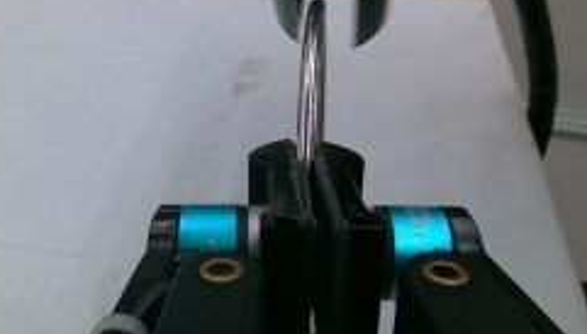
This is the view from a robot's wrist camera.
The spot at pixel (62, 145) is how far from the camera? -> 370 mm
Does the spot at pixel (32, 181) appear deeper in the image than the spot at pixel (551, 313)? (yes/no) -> yes
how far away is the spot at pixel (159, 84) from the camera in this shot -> 419 mm
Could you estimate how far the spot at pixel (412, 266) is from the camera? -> 75 mm
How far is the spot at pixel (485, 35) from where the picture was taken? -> 479 mm
